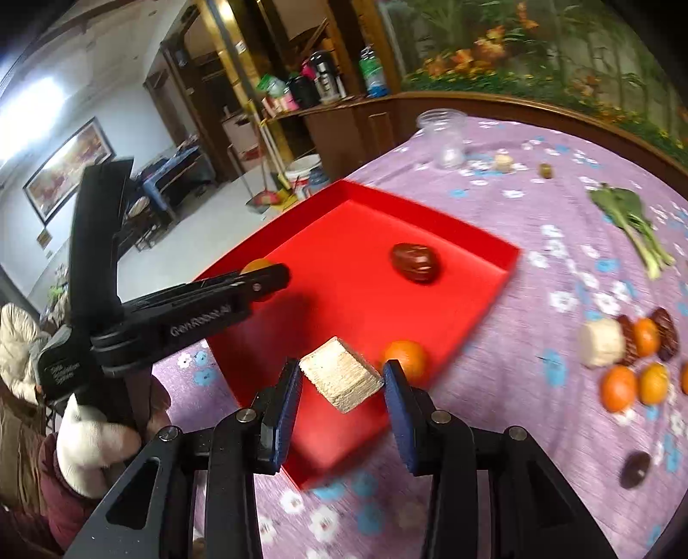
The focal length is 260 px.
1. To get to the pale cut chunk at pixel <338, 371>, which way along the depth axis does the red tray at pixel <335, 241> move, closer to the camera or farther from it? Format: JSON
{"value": "closer"}
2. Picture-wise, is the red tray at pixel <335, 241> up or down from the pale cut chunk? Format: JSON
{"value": "up"}
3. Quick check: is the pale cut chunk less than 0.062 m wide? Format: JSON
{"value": true}
